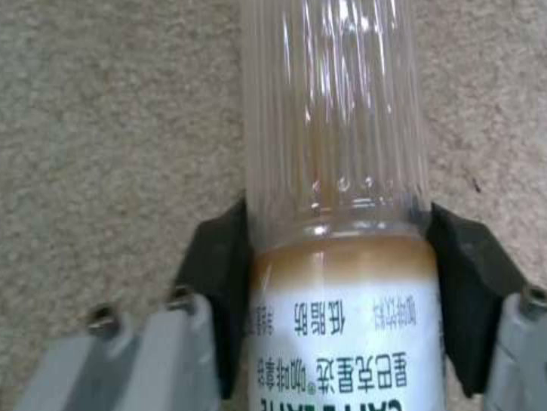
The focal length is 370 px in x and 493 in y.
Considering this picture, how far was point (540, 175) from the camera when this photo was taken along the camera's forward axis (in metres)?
0.15

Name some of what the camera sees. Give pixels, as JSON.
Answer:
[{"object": "clear bottle", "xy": [337, 177]}]

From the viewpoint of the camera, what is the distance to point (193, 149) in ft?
0.45

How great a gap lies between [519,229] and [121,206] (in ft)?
0.52

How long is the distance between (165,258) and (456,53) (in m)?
0.14

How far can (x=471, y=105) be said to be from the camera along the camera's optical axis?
0.507 ft

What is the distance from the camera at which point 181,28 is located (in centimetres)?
14.5

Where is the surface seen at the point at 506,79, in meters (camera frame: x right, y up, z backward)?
(0.106, 0.043, -0.158)

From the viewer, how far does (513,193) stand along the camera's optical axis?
14.8cm

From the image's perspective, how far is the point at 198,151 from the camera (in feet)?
0.45

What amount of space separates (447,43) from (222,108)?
10.2cm

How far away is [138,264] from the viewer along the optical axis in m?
0.13

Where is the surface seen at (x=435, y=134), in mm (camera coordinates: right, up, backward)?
(69, 23, -151)

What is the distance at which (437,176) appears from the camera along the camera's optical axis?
5.81 inches

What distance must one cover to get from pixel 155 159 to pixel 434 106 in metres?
0.12
